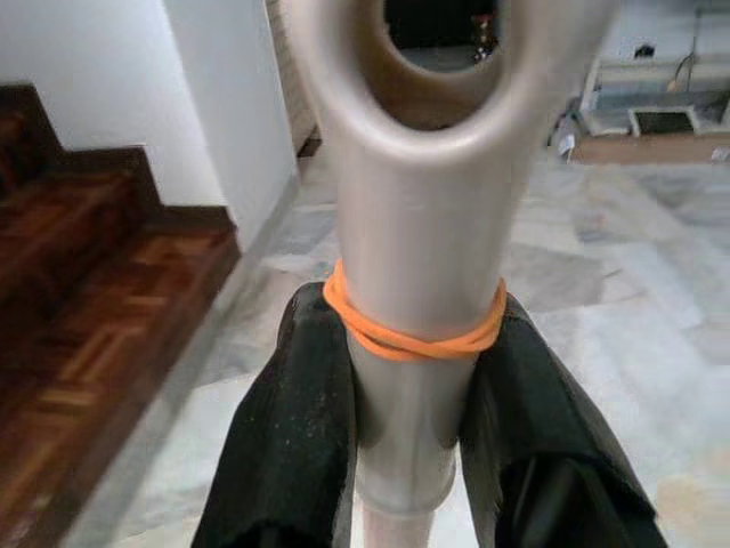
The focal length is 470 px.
**What is the depth separation between the point at column 470, row 397 and the point at column 712, row 424, the farther of the two? (Unit: cm) Digits only.**
80.8

**What is the depth separation between the point at column 468, row 408 and the point at column 191, row 50, the farther of the two? (Unit: cm) Digits only.**
97.0

**What is the depth separation between the point at column 432, row 355 and the point at column 167, row 505, the farther of the two? (Unit: cm) Digits only.**
79.6

**For this image, determine the depth of the point at column 551, row 35. (Unit: cm) Digits only.**
7.5

